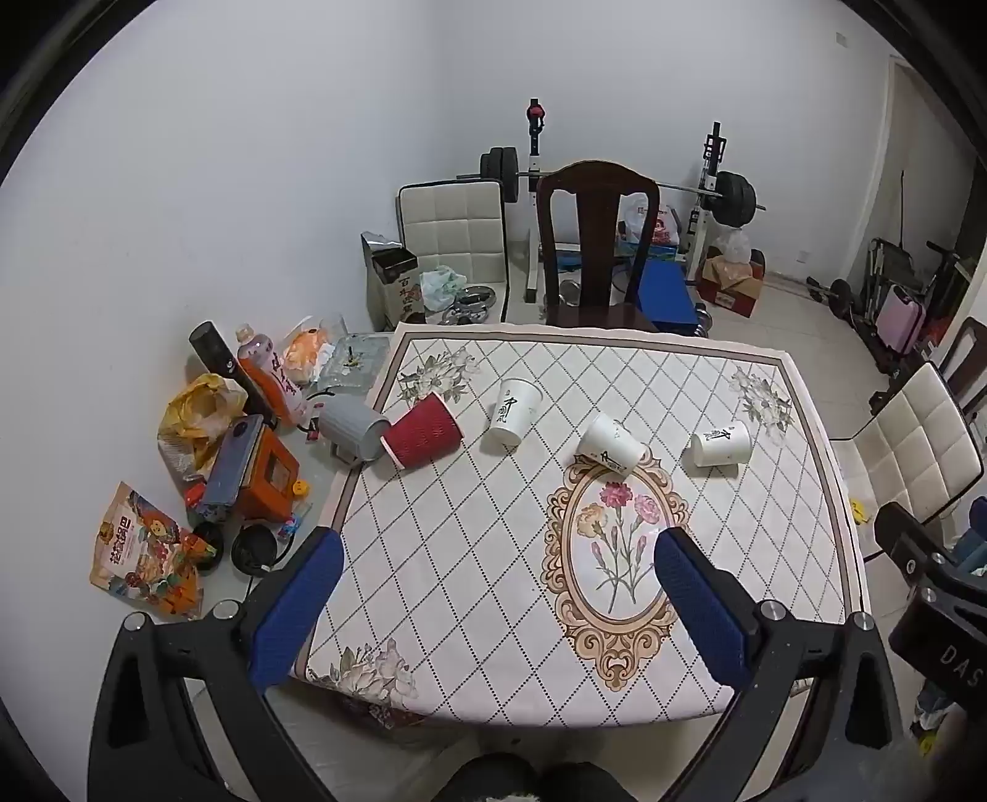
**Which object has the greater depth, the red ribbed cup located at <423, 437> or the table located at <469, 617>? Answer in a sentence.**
Of the red ribbed cup located at <423, 437> and the table located at <469, 617>, the one sitting further away is the red ribbed cup.

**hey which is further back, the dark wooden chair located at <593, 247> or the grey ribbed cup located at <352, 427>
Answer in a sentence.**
Of the pair the dark wooden chair located at <593, 247> and the grey ribbed cup located at <352, 427>, the one farther out is the dark wooden chair.

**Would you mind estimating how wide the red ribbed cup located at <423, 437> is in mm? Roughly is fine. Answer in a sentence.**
The width across the red ribbed cup located at <423, 437> works out to 111 millimetres.

